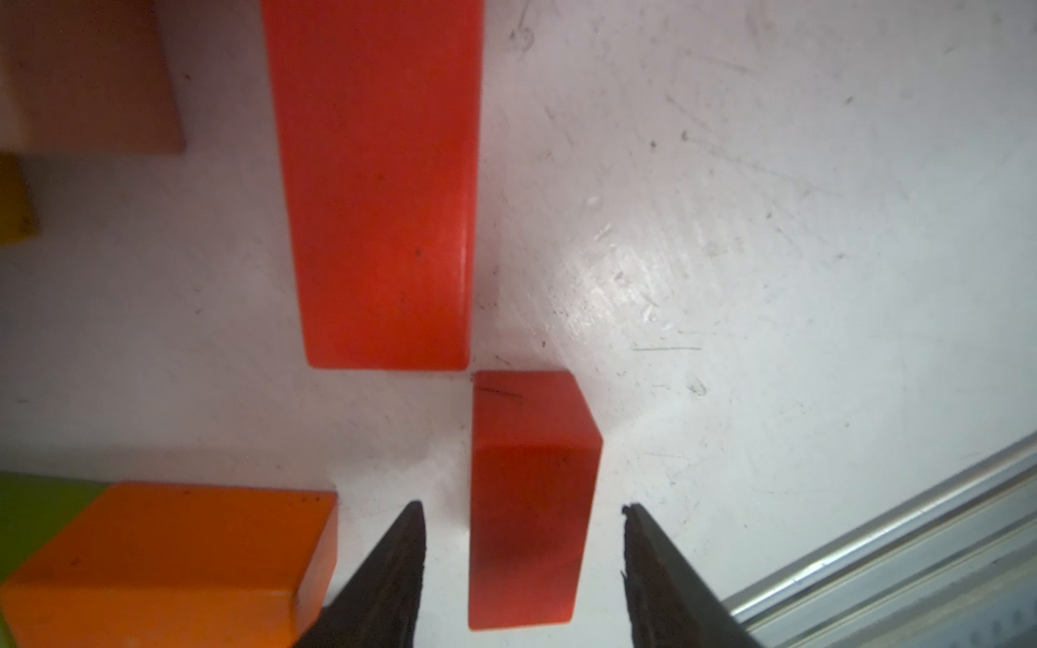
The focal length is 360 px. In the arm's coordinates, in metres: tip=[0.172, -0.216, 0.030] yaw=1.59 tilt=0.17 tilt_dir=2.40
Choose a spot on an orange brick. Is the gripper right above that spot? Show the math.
Orange brick: at (168, 556)
Going straight down, the gripper lands at: (520, 523)
Error right in the image ≈ -0.085 m
Error up in the image ≈ 0.000 m
Image right, in the arm's axes = (cos(yaw), sin(yaw)) = (cos(1.59), sin(1.59)) = (-0.019, 1.000)
Image up, in the arm's axes = (-sin(yaw), cos(yaw)) = (-1.000, -0.019)
Move = error right * image right + error up * image up = -0.085 * (-0.019, 1.000) + 0.000 * (-1.000, -0.019) = (0.002, -0.085) m
New position = tip + move = (0.172, -0.216) + (0.002, -0.085) = (0.174, -0.301) m
Length of the move = sqrt(0.002^2 + (-0.085)^2) = 0.085 m
Lined up (within 0.02 m)? 0.085 >= 0.02, so no
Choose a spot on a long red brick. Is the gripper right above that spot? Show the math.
Long red brick: at (381, 186)
Going straight down, the gripper lands at: (520, 523)
Error right in the image ≈ -0.022 m
Error up in the image ≈ 0.078 m
Image right, in the arm's axes = (cos(yaw), sin(yaw)) = (cos(1.59), sin(1.59)) = (-0.019, 1.000)
Image up, in the arm's axes = (-sin(yaw), cos(yaw)) = (-1.000, -0.019)
Move = error right * image right + error up * image up = -0.022 * (-0.019, 1.000) + 0.078 * (-1.000, -0.019) = (-0.078, -0.023) m
New position = tip + move = (0.172, -0.216) + (-0.078, -0.023) = (0.094, -0.239) m
Length of the move = sqrt((-0.078)^2 + (-0.023)^2) = 0.081 m
Lined up (within 0.02 m)? 0.081 >= 0.02, so no
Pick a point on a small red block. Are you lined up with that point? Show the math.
Small red block: at (531, 450)
Going straight down, the gripper lands at: (520, 523)
Error right in the image ≈ 0.003 m
Error up in the image ≈ 0.027 m
Image right, in the arm's axes = (cos(yaw), sin(yaw)) = (cos(1.59), sin(1.59)) = (-0.019, 1.000)
Image up, in the arm's axes = (-sin(yaw), cos(yaw)) = (-1.000, -0.019)
Move = error right * image right + error up * image up = 0.003 * (-0.019, 1.000) + 0.027 * (-1.000, -0.019) = (-0.027, 0.002) m
New position = tip + move = (0.172, -0.216) + (-0.027, 0.002) = (0.145, -0.214) m
Length of the move = sqrt((-0.027)^2 + 0.002^2) = 0.027 m
Lined up (within 0.02 m)? 0.027 >= 0.02, so no
